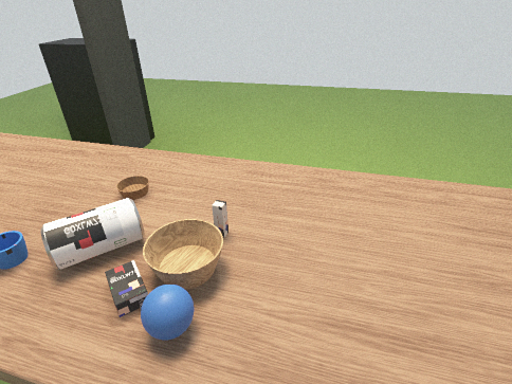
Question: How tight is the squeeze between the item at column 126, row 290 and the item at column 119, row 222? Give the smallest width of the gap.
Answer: About 4.3 cm.

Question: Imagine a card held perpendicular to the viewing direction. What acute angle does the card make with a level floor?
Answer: About 57 degrees.

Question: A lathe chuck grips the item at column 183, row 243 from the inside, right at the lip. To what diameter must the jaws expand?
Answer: About 10.0 cm.

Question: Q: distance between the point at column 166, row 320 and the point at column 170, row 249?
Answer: About 14.7 cm.

